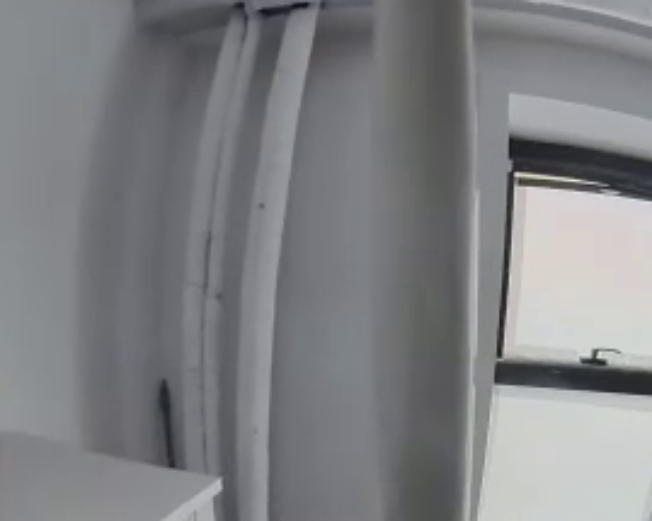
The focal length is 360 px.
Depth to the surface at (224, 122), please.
approximately 1.068m
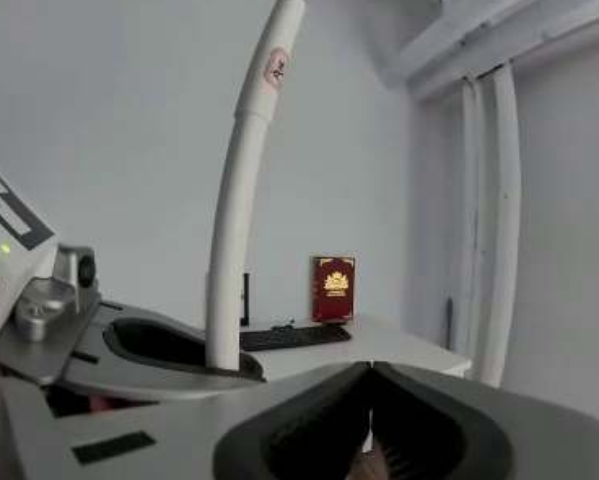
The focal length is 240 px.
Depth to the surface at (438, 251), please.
approximately 1.244m
